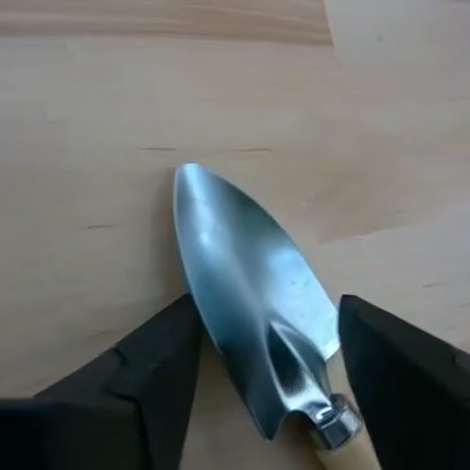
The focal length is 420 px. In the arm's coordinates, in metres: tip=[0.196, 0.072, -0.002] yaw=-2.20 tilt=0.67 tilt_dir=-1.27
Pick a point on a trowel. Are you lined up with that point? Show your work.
Trowel: at (248, 300)
Where the gripper would land if lowered vertically: (271, 312)
Gap right in the image ≈ -0.013 m
Gap up in the image ≈ 0.002 m
Image right, in the arm's axes = (cos(yaw), sin(yaw)) = (cos(-2.20), sin(-2.20)) = (-0.589, -0.808)
Image up, in the arm's axes = (-sin(yaw), cos(yaw)) = (0.808, -0.589)
Move = gap right × image right + gap up × image up = -0.013 × (-0.589, -0.808) + 0.002 × (0.808, -0.589) = (0.009, 0.009) m
Goal = tip + move = (0.196, 0.072) + (0.009, 0.009) = (0.205, 0.081) m
Length of the move = √(0.009² + 0.009²) = 0.013 m
Lined up (within 0.02 m)? 0.013 < 0.02, so yes
